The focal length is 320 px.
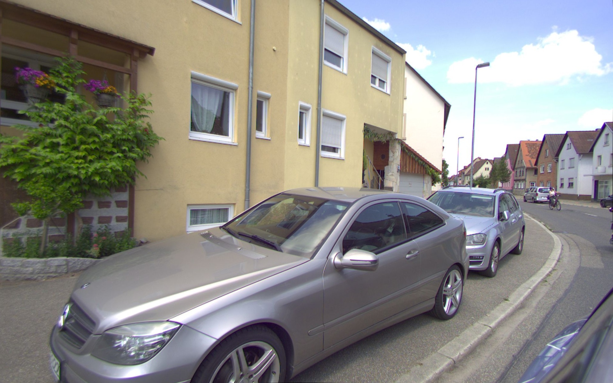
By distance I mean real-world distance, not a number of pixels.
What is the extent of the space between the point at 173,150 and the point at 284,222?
365 centimetres

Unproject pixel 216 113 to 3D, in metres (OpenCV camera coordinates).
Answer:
(-2.37, -1.96, 8.72)

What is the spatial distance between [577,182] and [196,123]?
5421 centimetres

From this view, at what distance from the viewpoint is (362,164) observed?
1134cm

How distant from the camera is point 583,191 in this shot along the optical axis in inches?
1668

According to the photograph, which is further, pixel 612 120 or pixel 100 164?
pixel 612 120

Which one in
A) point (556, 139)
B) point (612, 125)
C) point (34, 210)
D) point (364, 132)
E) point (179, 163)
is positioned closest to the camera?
point (34, 210)

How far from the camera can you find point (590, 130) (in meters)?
44.5

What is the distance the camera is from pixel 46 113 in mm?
4581

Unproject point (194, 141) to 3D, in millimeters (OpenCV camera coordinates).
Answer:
(-2263, -937, 6634)

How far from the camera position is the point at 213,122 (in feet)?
28.8

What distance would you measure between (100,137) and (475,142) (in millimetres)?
18624

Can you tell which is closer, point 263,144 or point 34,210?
point 34,210

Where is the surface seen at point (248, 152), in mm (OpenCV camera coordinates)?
(-1286, -809, 7506)

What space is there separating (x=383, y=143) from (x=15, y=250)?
12.8m

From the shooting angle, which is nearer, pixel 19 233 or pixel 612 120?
pixel 19 233

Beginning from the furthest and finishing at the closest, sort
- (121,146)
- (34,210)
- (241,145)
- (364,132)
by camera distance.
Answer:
(364,132) → (241,145) → (121,146) → (34,210)

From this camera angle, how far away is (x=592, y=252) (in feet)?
26.0

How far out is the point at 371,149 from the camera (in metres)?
14.5

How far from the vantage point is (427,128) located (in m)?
22.5

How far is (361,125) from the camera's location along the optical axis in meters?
11.2

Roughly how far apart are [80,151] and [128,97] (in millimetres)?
1154

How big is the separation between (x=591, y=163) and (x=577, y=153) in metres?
2.45
